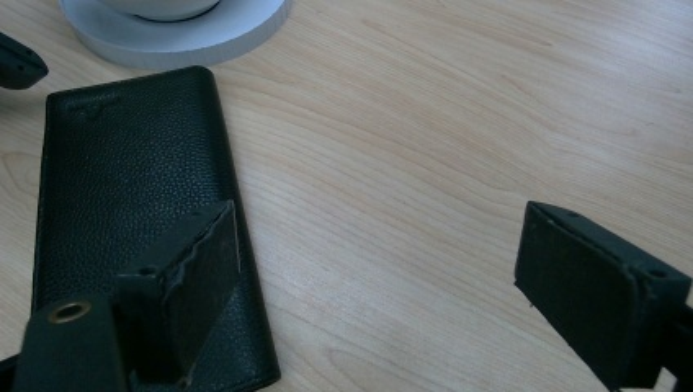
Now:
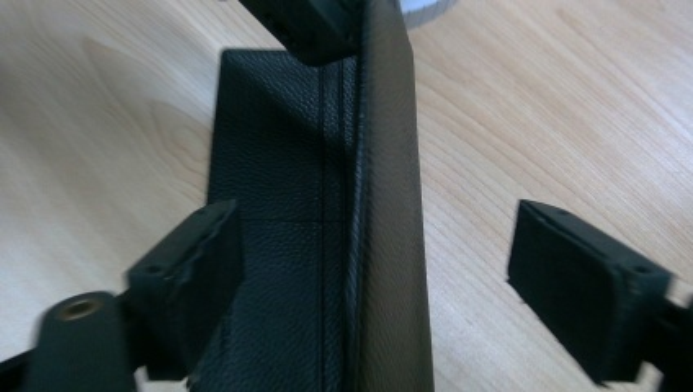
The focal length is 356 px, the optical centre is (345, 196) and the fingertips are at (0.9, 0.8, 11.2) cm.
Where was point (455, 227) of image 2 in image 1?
[314, 201]
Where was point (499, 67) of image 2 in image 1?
[321, 67]
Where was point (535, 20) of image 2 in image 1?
[345, 29]
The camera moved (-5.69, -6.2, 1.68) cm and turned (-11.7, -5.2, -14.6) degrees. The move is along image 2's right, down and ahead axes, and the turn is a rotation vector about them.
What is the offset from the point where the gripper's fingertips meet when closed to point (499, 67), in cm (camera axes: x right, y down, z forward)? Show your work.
In image 1: (321, 67)
Lens distortion: small
With the camera's turn undone = (321, 67) rotated by (11.7, 5.2, 14.6) degrees = (399, -21)
Parallax in x = 399 − 499 = -100 px
Pixels from centre = 399 − 345 = 54 px
Depth = (focal length × move right − pixels from centre × move ahead) ÷ parallax = (356 × (-5.69) − 54 × 1.68) ÷ (-100) = (-2025.64 − 90.72) ÷ (-100) = -2116.36 ÷ (-100) = 21.2 cm
Right of the camera ≈ 9.3 cm
Down from the camera ≈ -7.8 cm
From the fingertips = (right, down, depth) − fingertips = (9.3, -7.8, 21.2) − (0.9, 0.8, 11.2) = (8.4, -8.6, 10.0) cm
Between the fingers? no
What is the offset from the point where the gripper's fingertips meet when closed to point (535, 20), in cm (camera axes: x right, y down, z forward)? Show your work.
In image 1: (345, 29)
Lens distortion: small
With the camera's turn undone = (345, 29) rotated by (11.7, 5.2, 14.6) degrees = (438, -61)
Parallax in x = 438 − 535 = -97 px
Pixels from centre = 438 − 345 = 93 px
Depth = (focal length × move right − pixels from centre × move ahead) ÷ parallax = (356 × (-5.69) − 93 × 1.68) ÷ (-97) = (-2025.64 − 156.24) ÷ (-97) = -2181.88 ÷ (-97) = 22.5 cm
Right of the camera ≈ 12.1 cm
Down from the camera ≈ -11.3 cm
From the fingertips = (right, down, depth) − fingertips = (12.1, -11.3, 22.5) − (0.9, 0.8, 11.2) = (11.2, -12.1, 11.3) cm
Between the fingers? no
